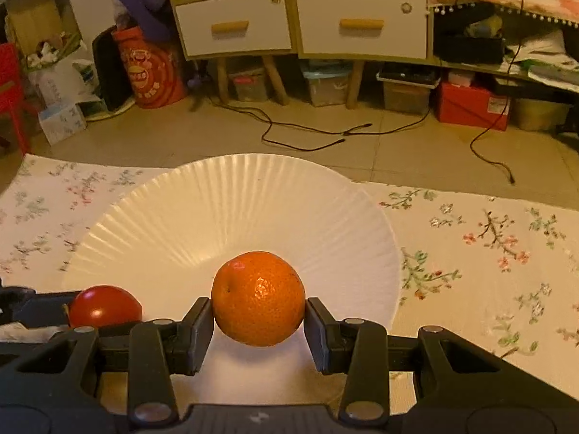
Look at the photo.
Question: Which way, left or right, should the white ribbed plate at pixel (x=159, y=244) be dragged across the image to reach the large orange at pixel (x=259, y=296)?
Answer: Right

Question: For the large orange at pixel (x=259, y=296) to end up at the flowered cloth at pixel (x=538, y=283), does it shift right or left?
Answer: Right

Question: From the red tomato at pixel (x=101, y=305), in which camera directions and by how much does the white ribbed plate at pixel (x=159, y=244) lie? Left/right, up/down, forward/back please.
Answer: Right: 4 mm, then up: 24 mm, then forward: 96 mm

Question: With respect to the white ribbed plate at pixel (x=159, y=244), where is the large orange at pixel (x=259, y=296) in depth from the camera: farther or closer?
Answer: Closer

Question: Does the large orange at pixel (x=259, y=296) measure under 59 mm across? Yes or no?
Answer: Yes

